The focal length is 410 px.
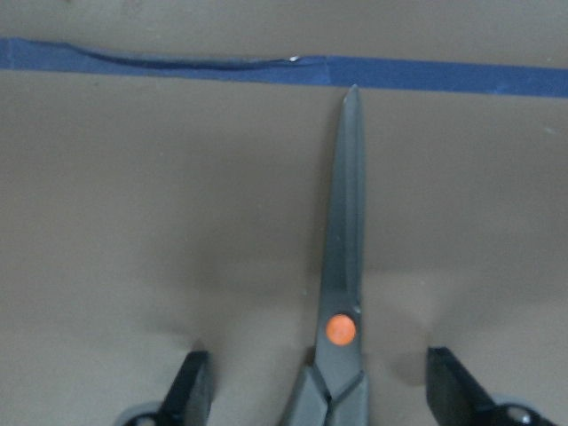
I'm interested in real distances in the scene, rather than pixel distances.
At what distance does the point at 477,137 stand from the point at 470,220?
0.097ft

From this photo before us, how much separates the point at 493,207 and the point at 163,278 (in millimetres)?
119

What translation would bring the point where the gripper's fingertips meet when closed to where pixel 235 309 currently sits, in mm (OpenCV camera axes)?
(-29, -24, -15)

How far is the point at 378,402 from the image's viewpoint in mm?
152

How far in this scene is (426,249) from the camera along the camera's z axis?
0.484 feet

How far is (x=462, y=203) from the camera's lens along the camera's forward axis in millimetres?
147

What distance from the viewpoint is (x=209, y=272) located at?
5.66 inches

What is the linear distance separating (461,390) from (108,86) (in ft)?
0.473

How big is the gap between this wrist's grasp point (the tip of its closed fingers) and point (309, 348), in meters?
0.015

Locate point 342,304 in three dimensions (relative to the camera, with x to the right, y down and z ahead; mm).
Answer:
(20, 32, 143)

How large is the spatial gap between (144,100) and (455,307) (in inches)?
5.16

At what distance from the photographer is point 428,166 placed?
0.145 meters

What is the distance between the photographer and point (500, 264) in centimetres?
14.9

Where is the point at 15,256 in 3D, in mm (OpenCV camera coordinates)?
(-92, 15, 139)

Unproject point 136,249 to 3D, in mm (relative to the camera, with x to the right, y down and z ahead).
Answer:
(-51, 13, 142)

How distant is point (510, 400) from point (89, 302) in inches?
6.22

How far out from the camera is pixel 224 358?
0.482 ft

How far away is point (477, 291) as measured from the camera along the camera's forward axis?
15.0 cm

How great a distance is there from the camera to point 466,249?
148 mm

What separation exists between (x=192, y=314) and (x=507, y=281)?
114 millimetres

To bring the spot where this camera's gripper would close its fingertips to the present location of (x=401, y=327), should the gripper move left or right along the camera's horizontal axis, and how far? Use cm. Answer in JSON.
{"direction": "right", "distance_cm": 3.0}
